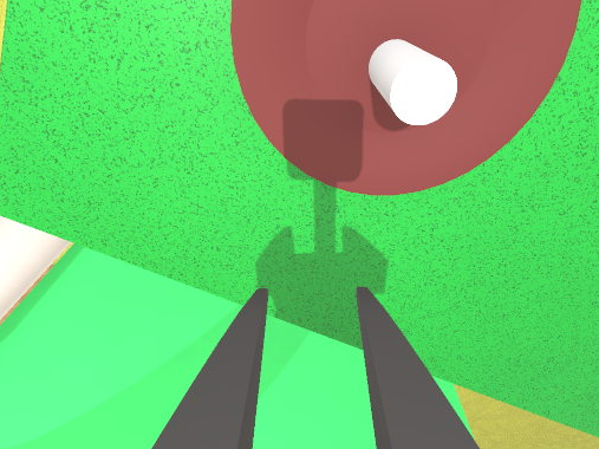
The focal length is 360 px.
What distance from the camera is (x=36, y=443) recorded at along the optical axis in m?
0.402

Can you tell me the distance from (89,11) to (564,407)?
62.4cm

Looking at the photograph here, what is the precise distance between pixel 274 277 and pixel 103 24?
0.221 meters

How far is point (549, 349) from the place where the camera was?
37.9 cm

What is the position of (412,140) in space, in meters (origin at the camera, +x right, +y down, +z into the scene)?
(0.079, -0.059, 0.242)

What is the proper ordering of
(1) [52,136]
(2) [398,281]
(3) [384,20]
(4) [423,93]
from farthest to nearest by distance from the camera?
(2) [398,281] > (1) [52,136] > (3) [384,20] > (4) [423,93]

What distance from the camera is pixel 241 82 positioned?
0.212 meters

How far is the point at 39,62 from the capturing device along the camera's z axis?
0.225m

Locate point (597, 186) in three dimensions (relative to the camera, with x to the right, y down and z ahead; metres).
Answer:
(0.233, -0.030, 0.268)

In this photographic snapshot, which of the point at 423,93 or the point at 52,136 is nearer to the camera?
the point at 423,93

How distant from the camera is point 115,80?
230mm

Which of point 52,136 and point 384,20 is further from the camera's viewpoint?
point 52,136

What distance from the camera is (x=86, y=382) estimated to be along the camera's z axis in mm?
468

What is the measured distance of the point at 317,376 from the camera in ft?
2.144

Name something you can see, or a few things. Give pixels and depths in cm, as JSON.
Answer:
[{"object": "cylinder", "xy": [412, 82], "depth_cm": 15.8}]

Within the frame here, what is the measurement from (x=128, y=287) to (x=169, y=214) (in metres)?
0.375

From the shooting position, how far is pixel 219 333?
61.8cm

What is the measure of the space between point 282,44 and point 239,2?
3.2 cm
